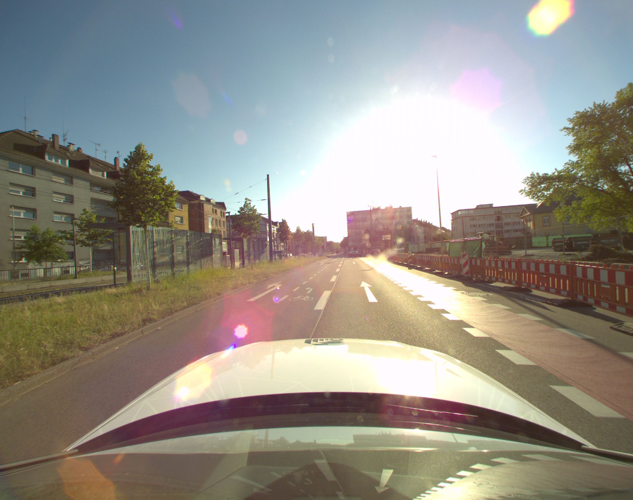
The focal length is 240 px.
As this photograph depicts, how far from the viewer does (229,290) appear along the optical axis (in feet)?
30.2

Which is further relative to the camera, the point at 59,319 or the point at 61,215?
the point at 61,215

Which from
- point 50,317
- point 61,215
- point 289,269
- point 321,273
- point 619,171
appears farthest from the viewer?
point 61,215

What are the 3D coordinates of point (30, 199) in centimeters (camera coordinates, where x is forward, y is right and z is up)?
(3038, -3726, 616)

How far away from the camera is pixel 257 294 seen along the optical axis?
8.95 metres

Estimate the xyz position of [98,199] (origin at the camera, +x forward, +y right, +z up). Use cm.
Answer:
(3910, -3667, 793)

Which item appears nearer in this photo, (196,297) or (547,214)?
(196,297)

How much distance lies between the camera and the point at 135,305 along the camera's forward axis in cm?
632

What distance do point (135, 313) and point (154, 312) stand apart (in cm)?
38

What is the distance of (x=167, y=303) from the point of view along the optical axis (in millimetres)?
7040

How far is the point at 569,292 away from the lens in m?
6.24

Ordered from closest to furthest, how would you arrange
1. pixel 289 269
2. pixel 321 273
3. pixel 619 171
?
pixel 321 273, pixel 289 269, pixel 619 171

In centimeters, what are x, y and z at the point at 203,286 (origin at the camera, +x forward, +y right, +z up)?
(1023, -507, -164)

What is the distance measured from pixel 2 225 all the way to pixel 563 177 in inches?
2740

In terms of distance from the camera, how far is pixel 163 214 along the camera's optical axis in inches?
386

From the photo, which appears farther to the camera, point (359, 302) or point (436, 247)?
point (436, 247)

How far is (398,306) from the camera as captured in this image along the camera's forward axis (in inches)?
253

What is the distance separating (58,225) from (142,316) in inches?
1690

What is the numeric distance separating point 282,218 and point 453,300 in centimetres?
2453

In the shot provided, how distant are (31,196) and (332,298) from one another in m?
47.0

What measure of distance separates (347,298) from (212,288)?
236 inches

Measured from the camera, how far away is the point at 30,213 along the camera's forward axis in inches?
1198

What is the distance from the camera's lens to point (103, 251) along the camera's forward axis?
132 ft
